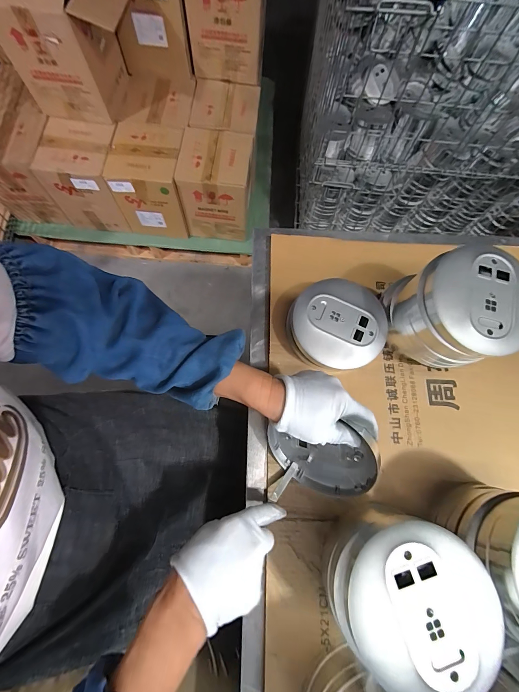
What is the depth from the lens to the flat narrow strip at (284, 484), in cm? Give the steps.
Edge pixels: (296, 463), (269, 501)
Real size across the view ≈ 6.0 cm
Apparent size = √((296 - 269)² + (501 - 463)²) = 47 px
Focal length ≈ 300 px
Distance = focal length × real size / apparent size = 300 × 6.0 / 47 = 38.3 cm
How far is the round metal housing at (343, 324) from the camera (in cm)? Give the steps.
Edge pixels: (286, 322), (388, 322)
Real size across the view ≈ 14.9 cm
Apparent size = 388 - 286 = 102 px
Distance = focal length × real size / apparent size = 300 × 14.9 / 102 = 43.8 cm
